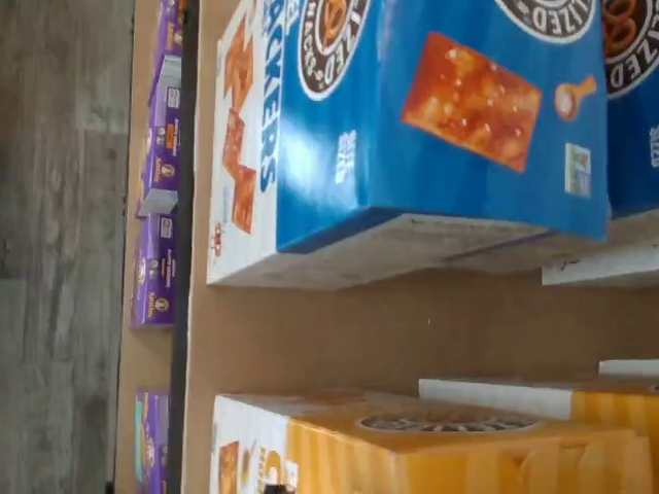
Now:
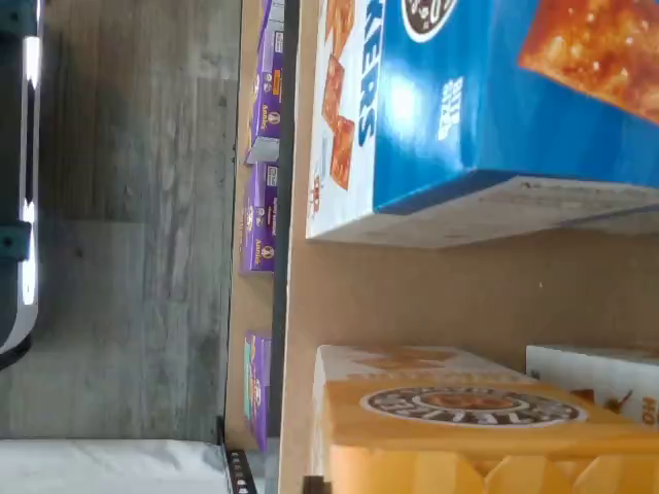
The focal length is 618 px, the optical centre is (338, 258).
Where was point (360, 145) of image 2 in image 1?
[262, 191]
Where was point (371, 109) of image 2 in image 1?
[272, 158]
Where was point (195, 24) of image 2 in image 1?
[82, 77]
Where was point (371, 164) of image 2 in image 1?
[273, 207]
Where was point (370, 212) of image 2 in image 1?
[273, 252]
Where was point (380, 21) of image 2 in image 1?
[278, 80]
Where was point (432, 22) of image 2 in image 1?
[327, 83]
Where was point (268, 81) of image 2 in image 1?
[161, 135]
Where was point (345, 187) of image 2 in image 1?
[248, 231]
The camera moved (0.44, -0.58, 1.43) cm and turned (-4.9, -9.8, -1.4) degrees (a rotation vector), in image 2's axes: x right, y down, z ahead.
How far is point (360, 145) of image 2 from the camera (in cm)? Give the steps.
In image 1: (262, 191)
Lens distortion: small
With the camera's turn undone = (262, 191) rotated by (4.9, 9.8, 1.4) degrees = (370, 137)
Shift in x = 370 - 360 = 10 px
Pixels from centre = 370 - 338 = 32 px
Depth = (focal length * move right - pixels from centre * move ahead) / shift = (618 * 0.44 - 32 * 1.43) / 10 = (271.92 - 45.76) / 10 = 226.16 / 10 = 22.6 cm
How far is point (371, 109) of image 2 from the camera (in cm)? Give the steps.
In image 1: (272, 158)
Lens distortion: small
With the camera's turn undone = (272, 158) rotated by (4.9, 9.8, 1.4) degrees = (381, 103)
Shift in x = 381 - 371 = 10 px
Pixels from centre = 381 - 338 = 43 px
Depth = (focal length * move right - pixels from centre * move ahead) / shift = (618 * 0.44 - 43 * 1.43) / 10 = (271.92 - 61.49) / 10 = 210.43 / 10 = 21.0 cm
